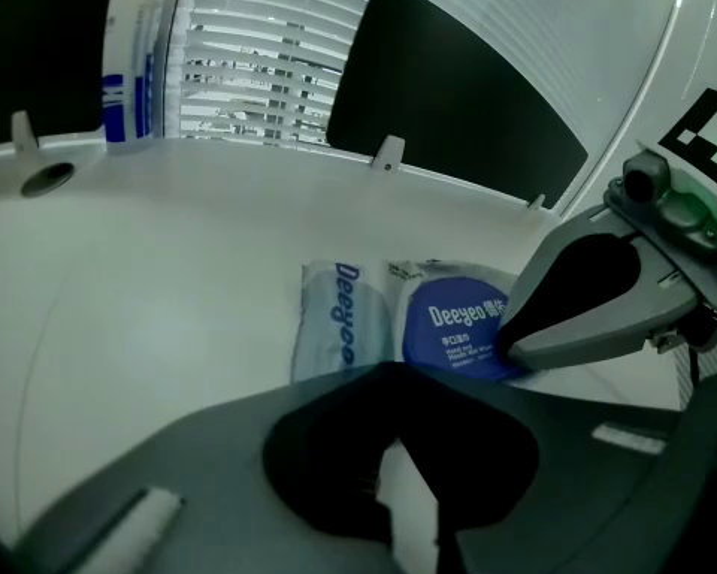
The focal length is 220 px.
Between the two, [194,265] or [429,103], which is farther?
[429,103]

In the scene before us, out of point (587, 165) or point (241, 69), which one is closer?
point (241, 69)

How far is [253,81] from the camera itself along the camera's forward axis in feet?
0.678

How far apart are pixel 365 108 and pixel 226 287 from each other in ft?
0.898

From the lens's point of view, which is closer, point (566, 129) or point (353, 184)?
point (353, 184)

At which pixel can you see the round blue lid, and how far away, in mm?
(453,323), 126 mm

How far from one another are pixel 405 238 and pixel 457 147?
0.815 ft

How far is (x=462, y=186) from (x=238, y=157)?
39.3cm

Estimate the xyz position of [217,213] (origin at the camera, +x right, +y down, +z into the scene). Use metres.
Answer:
(-0.121, -0.058, 0.173)

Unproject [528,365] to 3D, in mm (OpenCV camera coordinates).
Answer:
(87, 45, 97)

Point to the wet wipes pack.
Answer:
[338,320]

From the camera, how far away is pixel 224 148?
0.247m

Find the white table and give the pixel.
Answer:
(124, 278)

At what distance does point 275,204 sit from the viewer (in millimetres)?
202

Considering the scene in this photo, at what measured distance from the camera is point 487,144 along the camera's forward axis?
0.326 meters

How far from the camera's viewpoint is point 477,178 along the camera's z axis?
387mm

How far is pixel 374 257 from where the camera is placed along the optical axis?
0.622ft

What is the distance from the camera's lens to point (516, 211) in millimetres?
419

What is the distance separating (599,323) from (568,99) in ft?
2.195

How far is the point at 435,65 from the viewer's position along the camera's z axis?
20.6 cm
